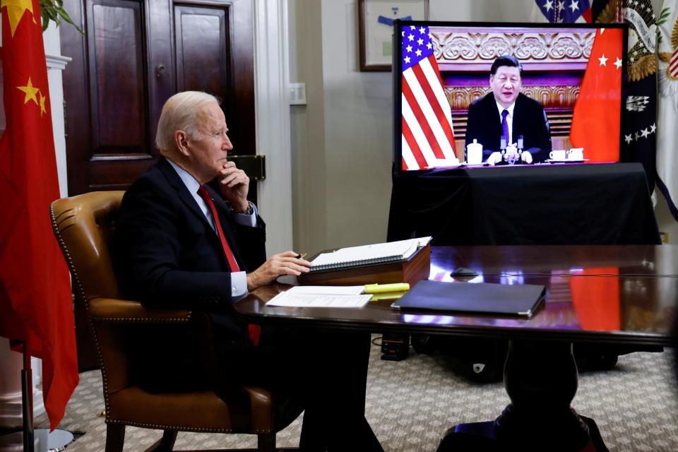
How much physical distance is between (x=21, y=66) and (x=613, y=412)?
7.89 ft

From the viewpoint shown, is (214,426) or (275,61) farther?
(275,61)

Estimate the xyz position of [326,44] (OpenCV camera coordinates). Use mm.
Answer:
(-69, -1017, 3861)

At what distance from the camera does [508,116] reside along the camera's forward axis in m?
3.49

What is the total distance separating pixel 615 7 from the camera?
374 centimetres

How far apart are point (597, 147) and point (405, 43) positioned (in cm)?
118

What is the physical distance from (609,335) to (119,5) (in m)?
2.97

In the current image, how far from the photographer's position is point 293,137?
4.03 meters

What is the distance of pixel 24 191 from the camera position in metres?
2.13

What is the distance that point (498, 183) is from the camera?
3.17 meters

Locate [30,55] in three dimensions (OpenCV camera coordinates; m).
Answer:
(-0.97, -0.53, 2.17)

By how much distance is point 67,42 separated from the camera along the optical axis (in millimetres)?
3201

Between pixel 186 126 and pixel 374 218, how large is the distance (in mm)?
2265

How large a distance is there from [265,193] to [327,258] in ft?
7.29

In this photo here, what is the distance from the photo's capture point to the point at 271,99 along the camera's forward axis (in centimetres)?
386

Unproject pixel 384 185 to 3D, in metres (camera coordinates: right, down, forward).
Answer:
(0.27, -0.24, 4.04)

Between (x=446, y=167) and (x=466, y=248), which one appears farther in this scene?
(x=446, y=167)

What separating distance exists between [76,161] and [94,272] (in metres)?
1.80

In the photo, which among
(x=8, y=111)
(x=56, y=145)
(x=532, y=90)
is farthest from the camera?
(x=532, y=90)

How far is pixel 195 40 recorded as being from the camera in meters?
3.63

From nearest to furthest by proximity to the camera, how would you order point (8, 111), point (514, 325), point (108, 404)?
1. point (514, 325)
2. point (108, 404)
3. point (8, 111)

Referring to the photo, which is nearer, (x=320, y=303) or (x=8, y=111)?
(x=320, y=303)

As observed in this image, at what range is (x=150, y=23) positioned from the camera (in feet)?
11.3
